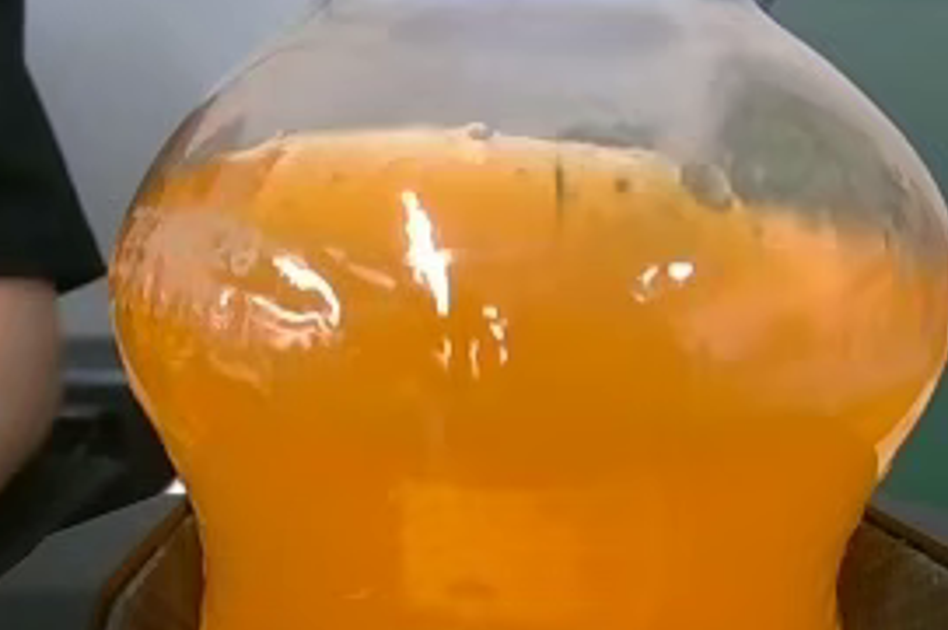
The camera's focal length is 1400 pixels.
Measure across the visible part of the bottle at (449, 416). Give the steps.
True span ~ 5.2 cm
Edges: (155, 416), (914, 416)
Span in pixels = 914 - 155 = 759 px
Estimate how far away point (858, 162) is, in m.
0.094
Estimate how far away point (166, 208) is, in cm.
9.8
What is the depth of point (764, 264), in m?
0.087
